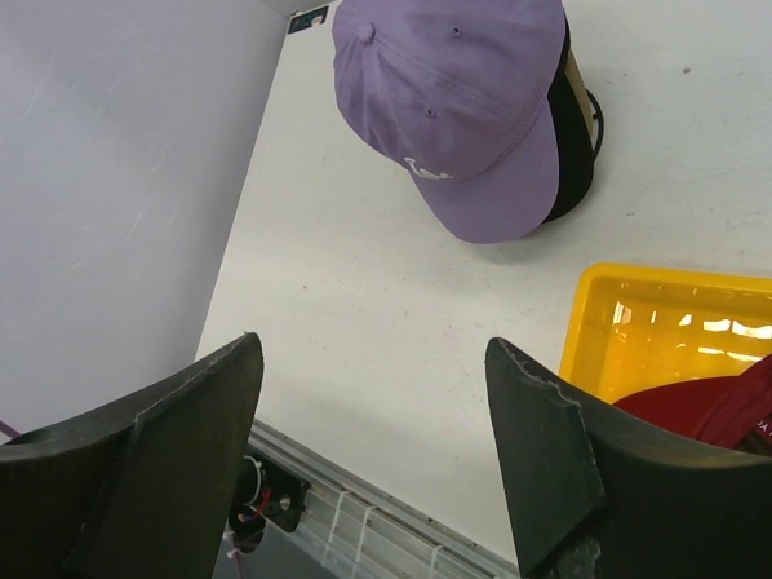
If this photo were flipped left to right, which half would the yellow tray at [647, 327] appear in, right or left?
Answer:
left
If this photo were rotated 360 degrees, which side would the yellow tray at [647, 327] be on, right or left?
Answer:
right
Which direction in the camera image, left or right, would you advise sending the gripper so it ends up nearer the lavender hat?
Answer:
right
